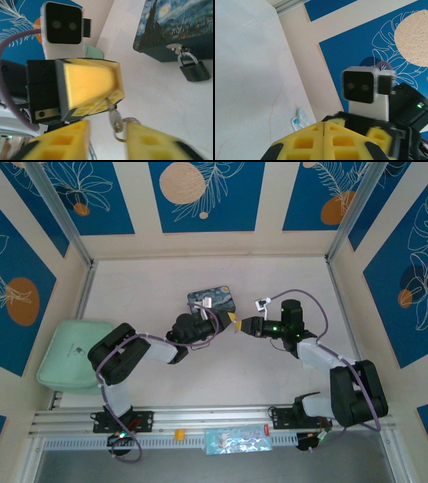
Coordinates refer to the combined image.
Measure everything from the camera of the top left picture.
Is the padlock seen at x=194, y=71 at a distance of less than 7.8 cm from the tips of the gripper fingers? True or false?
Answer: false
